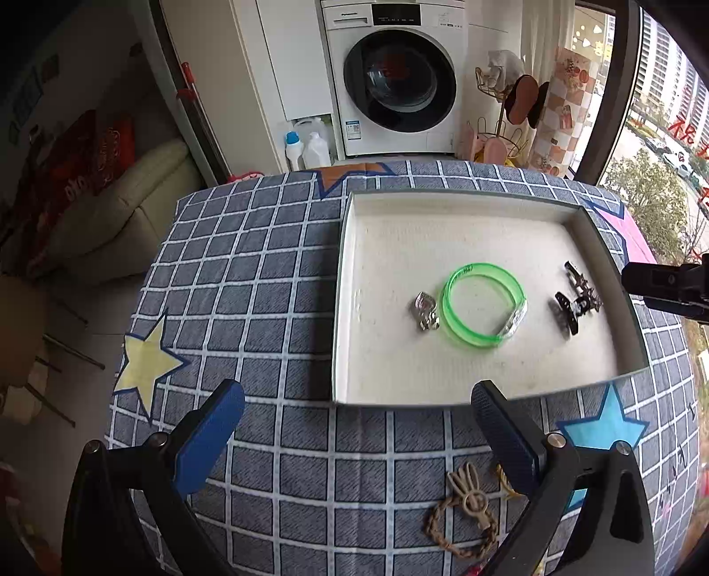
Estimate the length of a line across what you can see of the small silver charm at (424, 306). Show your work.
Real size ≈ 3.2 cm
Edge pixels: (422, 291), (428, 329)
Size in the image = √((428 − 422)² + (329 − 291)²) = 38 px
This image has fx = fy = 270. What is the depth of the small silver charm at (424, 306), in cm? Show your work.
Distance = focal length × real size ÷ size in the image = 270 × 3.2 ÷ 38 = 22.7 cm
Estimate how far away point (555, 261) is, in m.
0.237
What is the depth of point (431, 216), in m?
0.282
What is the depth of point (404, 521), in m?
0.147
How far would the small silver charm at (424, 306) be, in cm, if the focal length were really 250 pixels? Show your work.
Distance = focal length × real size ÷ size in the image = 250 × 3.2 ÷ 38 = 21.1 cm
